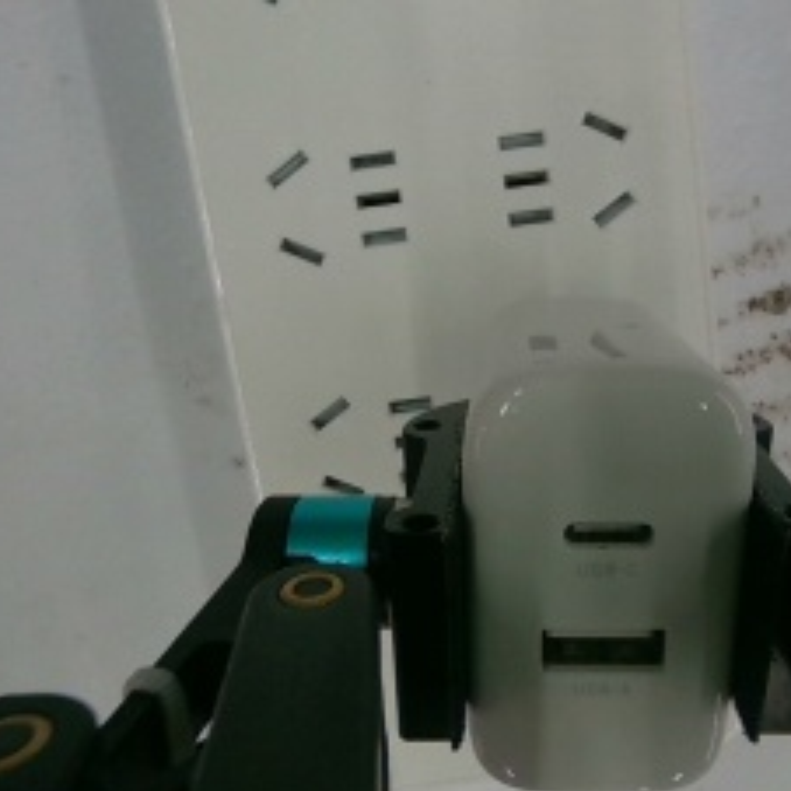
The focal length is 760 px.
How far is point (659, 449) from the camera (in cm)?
7.9
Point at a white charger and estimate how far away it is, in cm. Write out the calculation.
Location: (603, 596)
Edge pixels: (470, 546), (743, 546)
Size in the image = 743 - 470 = 273 px
Real size ≈ 3.0 cm
Distance = focal length · real size / size in the image = 760 · 3.0 / 273 = 8.4 cm
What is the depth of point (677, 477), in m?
0.080
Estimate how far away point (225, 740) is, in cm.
5.3
